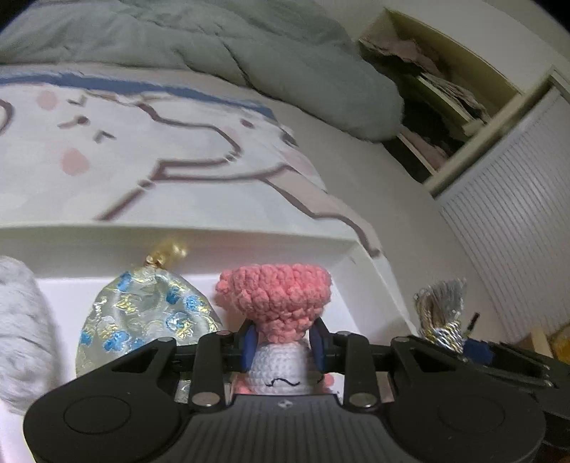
Prompt: Which is the far one, the brocade pouch at pixel (x=143, y=313) or the white tray at pixel (x=249, y=245)?
Response: the white tray

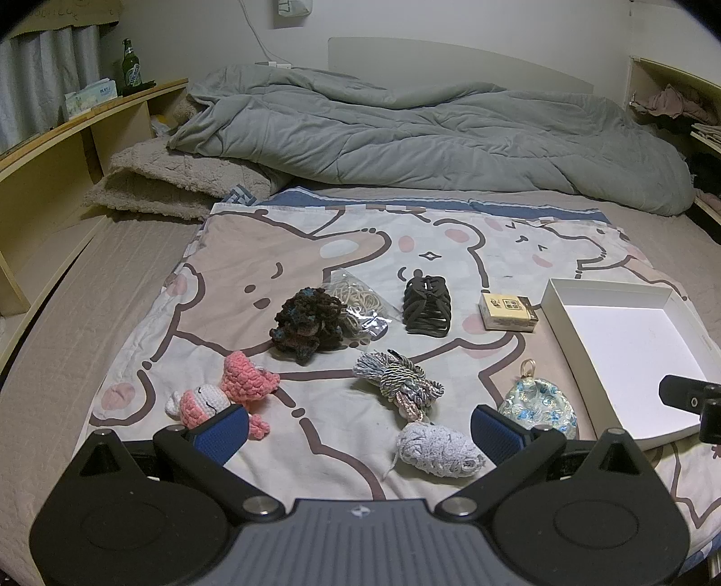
Prompt: Which is the far one, the beige pillow at pixel (x=176, y=180) or point (x=453, y=477)?
Response: the beige pillow at pixel (x=176, y=180)

